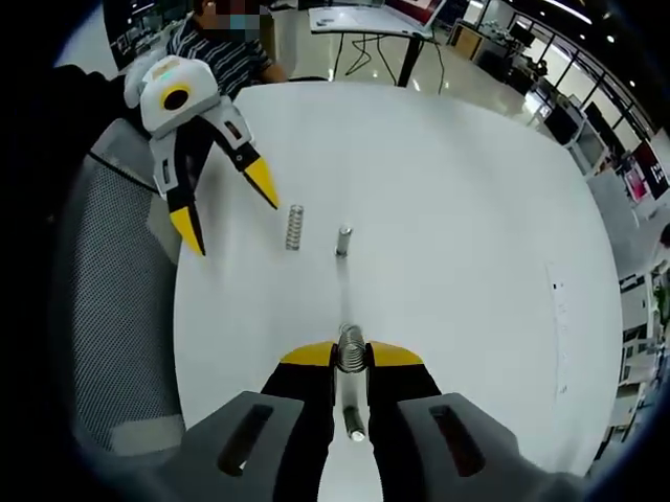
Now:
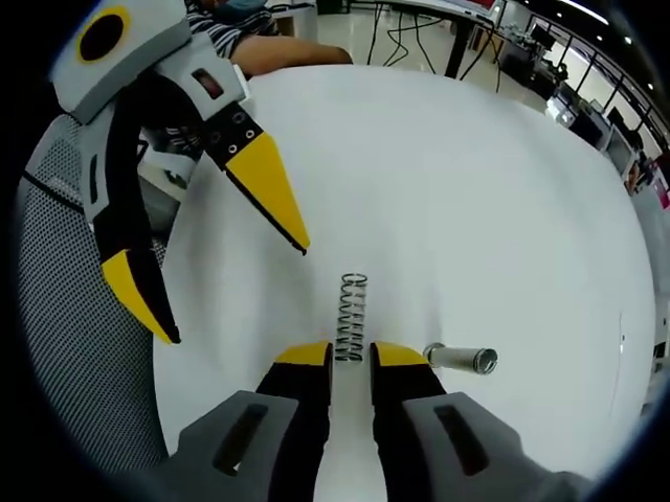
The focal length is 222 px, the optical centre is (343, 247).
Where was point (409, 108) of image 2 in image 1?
[352, 115]
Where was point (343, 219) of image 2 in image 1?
[299, 183]
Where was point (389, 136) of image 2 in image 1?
[333, 136]
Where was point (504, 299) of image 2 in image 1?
[396, 227]
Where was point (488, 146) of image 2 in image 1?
[407, 137]
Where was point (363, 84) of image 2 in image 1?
[323, 97]
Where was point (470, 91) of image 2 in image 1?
[410, 95]
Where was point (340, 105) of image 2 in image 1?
[305, 115]
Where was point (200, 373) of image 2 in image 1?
[214, 269]
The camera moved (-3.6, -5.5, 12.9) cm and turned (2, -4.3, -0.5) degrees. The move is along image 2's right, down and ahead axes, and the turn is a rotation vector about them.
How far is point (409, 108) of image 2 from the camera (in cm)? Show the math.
Same point in image 1: (352, 115)
Lens distortion: too large to triangulate
Depth ~ 22.1 cm
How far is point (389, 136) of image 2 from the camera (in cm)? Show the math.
Same point in image 1: (333, 136)
Lens distortion: too large to triangulate
Depth ~ 19.6 cm
